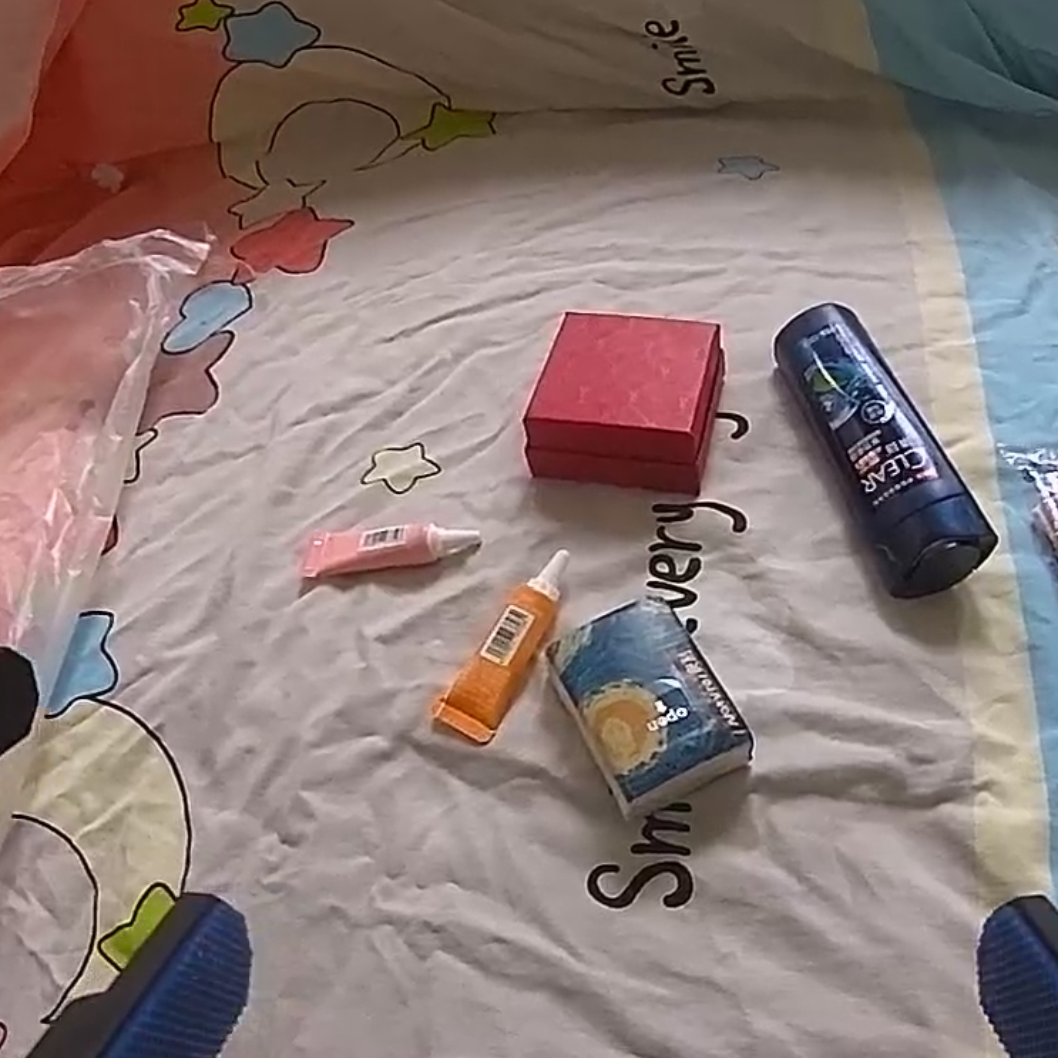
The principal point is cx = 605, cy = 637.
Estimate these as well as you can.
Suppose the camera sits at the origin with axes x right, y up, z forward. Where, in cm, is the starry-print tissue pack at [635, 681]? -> (0.8, -0.8, 28.1)
